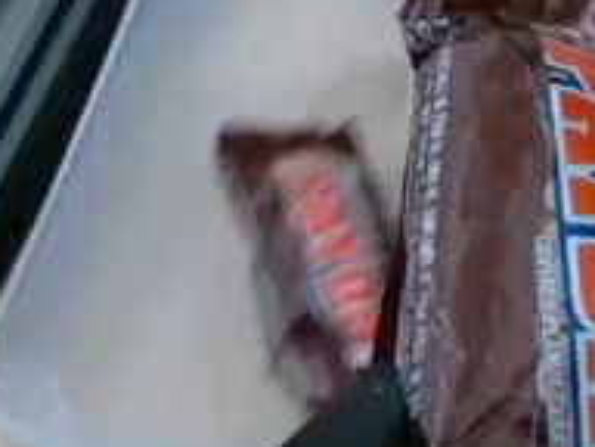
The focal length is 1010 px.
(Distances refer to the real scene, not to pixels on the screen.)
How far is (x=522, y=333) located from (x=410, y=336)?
0.037ft

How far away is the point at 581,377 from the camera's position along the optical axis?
3.32 inches

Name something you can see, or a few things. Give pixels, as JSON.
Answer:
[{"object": "clear rectangular tray", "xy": [162, 197]}]

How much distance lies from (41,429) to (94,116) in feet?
0.221

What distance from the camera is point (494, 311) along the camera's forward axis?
3.47 inches

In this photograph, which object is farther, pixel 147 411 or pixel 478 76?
pixel 147 411

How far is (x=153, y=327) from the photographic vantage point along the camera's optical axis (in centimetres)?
24.9

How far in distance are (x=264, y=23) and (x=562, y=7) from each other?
166mm

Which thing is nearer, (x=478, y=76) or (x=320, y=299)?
(x=478, y=76)

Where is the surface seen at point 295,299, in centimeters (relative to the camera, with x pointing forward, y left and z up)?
(23.0, 0.0, -1.7)

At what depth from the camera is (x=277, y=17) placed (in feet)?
0.869

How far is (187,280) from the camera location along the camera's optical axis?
0.254 meters

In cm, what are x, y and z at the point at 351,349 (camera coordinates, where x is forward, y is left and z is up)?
(22.0, -1.2, -2.8)

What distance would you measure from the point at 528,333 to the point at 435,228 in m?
0.014

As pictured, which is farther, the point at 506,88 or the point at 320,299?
the point at 320,299

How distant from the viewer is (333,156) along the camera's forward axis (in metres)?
0.247

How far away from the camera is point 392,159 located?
0.257 meters

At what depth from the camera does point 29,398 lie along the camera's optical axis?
21.9 centimetres
